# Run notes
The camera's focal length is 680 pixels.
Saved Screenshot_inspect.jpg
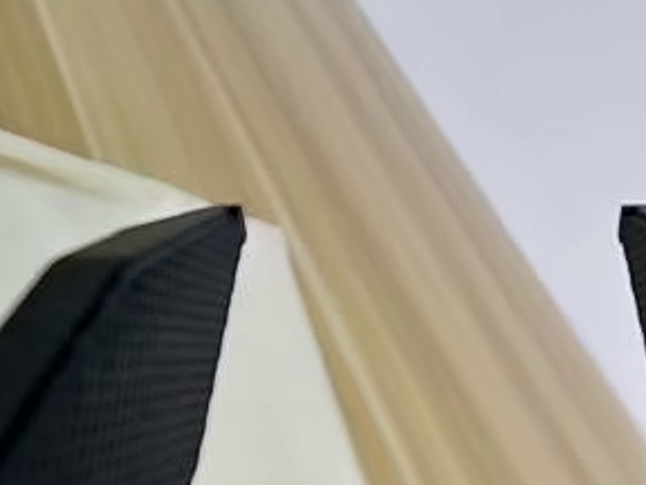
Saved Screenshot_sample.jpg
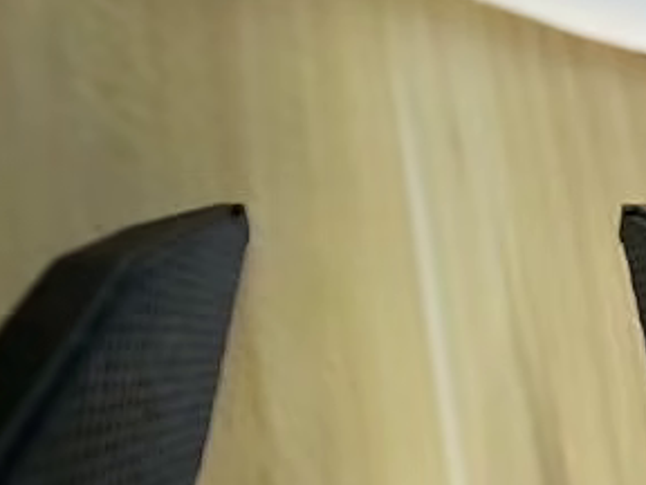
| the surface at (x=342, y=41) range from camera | 13.3 cm |
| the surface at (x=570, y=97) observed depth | 16.7 cm |
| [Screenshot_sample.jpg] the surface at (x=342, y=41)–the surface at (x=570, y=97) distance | 6.9 cm |
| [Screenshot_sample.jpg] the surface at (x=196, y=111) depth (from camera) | 11.7 cm |
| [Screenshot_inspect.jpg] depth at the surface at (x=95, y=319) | 6.6 cm |
